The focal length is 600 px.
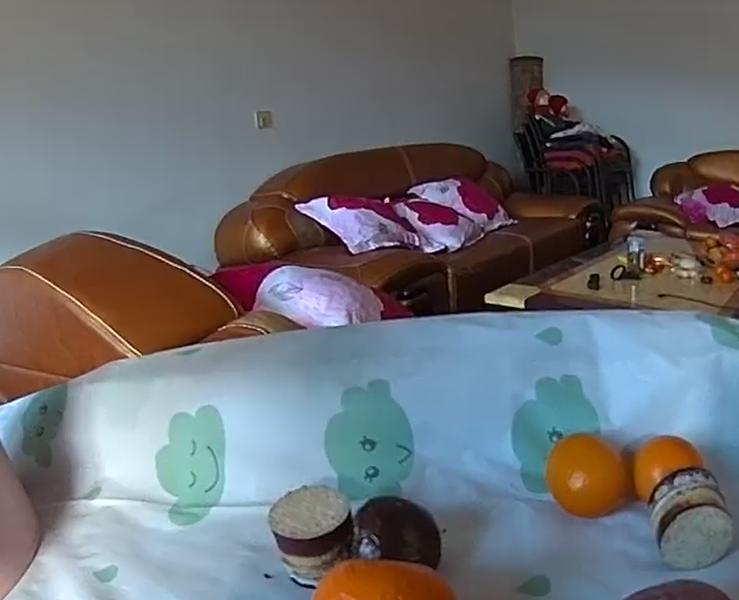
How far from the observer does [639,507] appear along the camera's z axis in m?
0.24

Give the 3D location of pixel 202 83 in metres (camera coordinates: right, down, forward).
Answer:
(-0.768, -1.042, 2.576)

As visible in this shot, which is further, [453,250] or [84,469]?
[453,250]

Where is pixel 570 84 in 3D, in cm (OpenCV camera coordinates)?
(150.9, -177.3, 431.1)

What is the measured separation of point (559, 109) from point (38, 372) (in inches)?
153.86

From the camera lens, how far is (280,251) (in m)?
2.50

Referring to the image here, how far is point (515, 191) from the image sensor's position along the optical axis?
4.10m

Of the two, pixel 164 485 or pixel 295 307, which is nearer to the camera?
pixel 164 485

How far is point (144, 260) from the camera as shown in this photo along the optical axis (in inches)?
48.15

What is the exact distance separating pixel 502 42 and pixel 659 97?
1.28 m

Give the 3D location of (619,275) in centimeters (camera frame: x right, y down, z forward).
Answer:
(80.2, -11.0, 182.6)

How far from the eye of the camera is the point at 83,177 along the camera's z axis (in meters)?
2.20

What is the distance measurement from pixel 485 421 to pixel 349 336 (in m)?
0.09

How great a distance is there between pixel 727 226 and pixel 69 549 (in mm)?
3519

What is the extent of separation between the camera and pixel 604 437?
266 mm

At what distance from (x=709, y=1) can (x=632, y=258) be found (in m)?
3.06

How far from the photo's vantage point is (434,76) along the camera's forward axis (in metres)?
3.80

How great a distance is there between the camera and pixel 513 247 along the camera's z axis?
274.5 cm

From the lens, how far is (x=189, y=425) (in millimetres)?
306

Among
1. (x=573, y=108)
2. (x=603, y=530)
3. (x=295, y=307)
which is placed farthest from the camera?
(x=573, y=108)

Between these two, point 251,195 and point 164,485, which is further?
point 251,195

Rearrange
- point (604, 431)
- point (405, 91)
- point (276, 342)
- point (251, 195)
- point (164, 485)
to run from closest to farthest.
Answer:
point (604, 431)
point (164, 485)
point (276, 342)
point (251, 195)
point (405, 91)

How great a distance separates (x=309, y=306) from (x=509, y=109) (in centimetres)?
372.2
